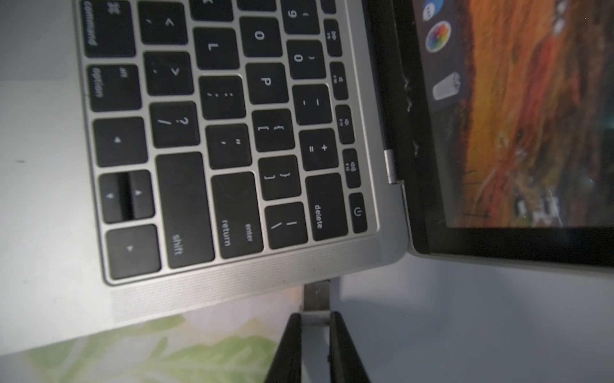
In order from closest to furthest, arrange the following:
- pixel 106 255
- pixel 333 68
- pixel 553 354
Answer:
pixel 106 255
pixel 333 68
pixel 553 354

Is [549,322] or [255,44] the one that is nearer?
[255,44]

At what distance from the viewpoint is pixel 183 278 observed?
80mm

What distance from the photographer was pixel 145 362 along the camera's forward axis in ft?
0.274

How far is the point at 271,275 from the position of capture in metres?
0.087

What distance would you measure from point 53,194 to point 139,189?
0.025m

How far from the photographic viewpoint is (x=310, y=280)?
0.091m

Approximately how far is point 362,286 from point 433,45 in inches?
3.97

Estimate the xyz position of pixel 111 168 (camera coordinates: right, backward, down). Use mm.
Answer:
(-69, -76, -10)

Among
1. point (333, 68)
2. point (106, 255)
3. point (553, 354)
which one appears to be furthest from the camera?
point (553, 354)

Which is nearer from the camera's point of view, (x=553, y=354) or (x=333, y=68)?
(x=333, y=68)

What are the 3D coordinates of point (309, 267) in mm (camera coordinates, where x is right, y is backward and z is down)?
(0, -91, 27)

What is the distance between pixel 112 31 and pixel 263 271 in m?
0.099

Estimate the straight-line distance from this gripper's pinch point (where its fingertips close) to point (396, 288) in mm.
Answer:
46

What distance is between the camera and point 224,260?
83 mm

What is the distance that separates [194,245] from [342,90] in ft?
0.285

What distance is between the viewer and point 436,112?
88 mm

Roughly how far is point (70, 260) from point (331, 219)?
0.307 ft

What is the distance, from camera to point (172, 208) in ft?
0.261

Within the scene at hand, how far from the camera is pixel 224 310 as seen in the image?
0.090 m

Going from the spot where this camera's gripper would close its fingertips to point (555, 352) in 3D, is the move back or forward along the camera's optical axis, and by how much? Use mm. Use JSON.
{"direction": "forward", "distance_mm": 37}

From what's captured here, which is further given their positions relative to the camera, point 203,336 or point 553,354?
point 553,354

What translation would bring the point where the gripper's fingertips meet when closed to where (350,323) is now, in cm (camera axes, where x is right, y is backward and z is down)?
(1.9, -0.8, 0.5)

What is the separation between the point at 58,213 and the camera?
0.237 feet

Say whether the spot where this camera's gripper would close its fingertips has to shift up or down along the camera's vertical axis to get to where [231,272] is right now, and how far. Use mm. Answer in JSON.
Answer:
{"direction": "up", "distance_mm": 24}

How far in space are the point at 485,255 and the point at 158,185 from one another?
0.124m

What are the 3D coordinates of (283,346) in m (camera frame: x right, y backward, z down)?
(-0.009, -0.073, 0.047)
